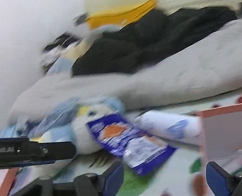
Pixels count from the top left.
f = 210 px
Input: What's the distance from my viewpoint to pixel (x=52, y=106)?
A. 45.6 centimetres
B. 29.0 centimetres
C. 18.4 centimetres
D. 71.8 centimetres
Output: D.
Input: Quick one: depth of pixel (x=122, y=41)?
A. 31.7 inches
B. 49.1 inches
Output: A.
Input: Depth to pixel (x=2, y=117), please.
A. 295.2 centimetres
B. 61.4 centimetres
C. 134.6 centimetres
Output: C.
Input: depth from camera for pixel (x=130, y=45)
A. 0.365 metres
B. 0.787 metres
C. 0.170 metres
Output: B.
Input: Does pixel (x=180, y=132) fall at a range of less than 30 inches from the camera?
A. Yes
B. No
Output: A.
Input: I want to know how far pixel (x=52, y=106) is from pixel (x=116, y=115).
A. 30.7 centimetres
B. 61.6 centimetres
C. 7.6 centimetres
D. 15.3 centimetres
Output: A.
